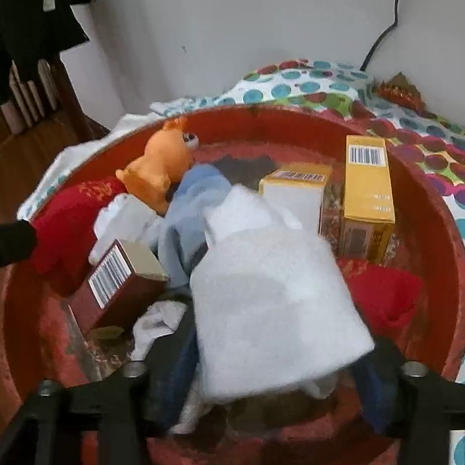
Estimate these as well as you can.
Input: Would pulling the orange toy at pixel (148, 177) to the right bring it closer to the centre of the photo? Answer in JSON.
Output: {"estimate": "yes"}
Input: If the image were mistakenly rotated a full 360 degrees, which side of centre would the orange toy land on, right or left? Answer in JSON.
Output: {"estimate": "left"}
